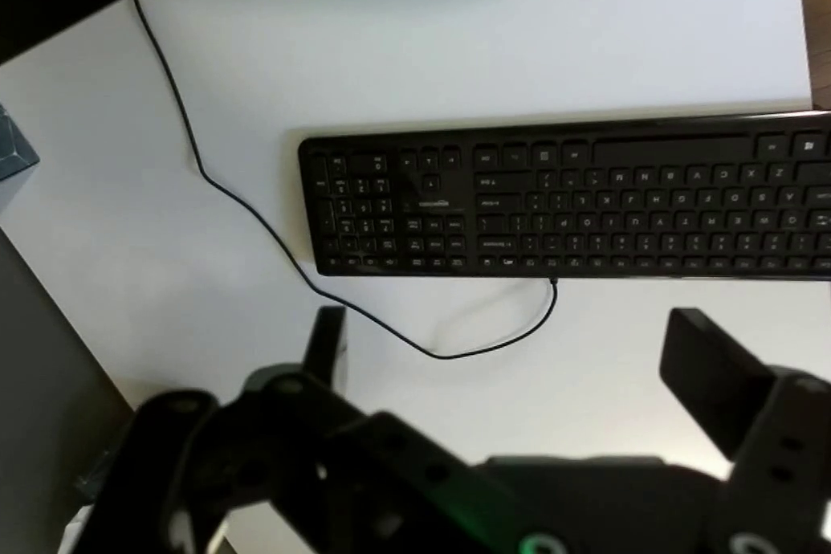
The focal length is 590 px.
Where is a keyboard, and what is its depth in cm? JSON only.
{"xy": [712, 195], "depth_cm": 45.9}
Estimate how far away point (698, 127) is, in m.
0.440
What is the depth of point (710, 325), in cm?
14.4
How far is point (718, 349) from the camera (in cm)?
13.4
